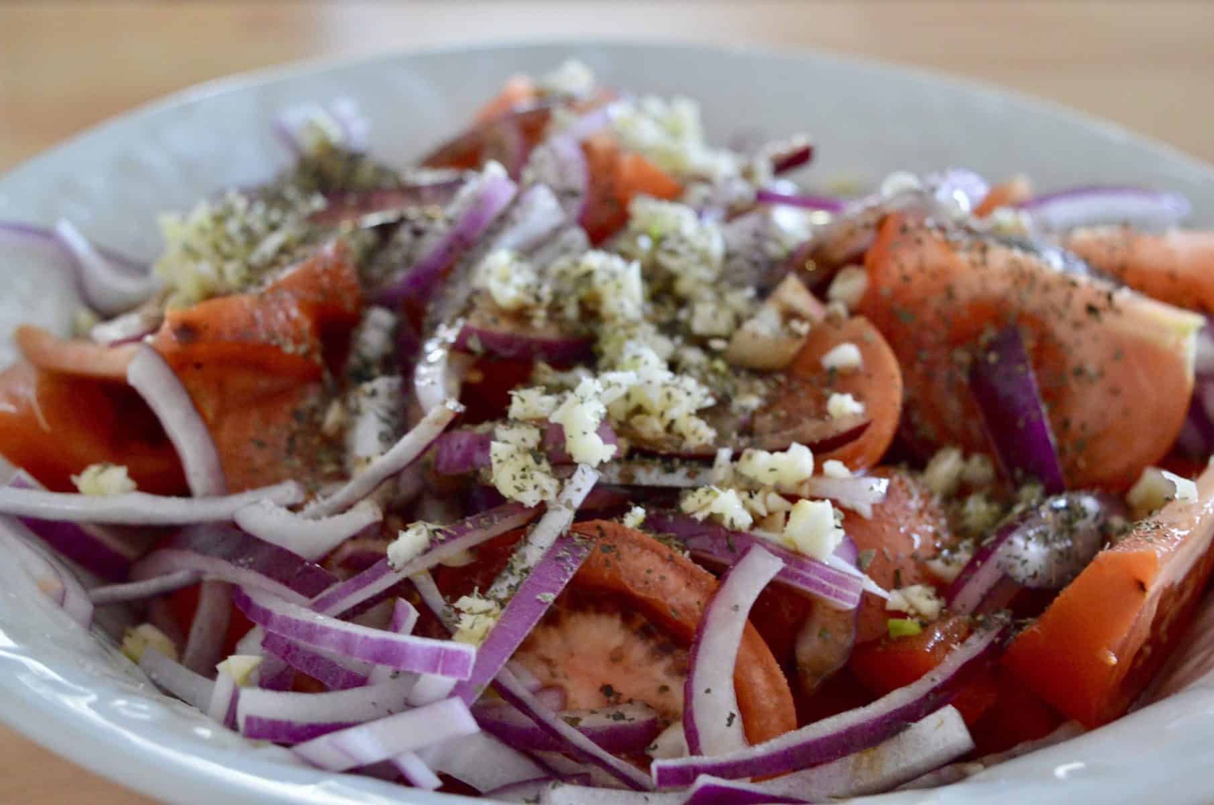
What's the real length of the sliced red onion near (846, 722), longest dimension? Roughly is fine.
I'd put the sliced red onion near (846, 722) at 2 in.
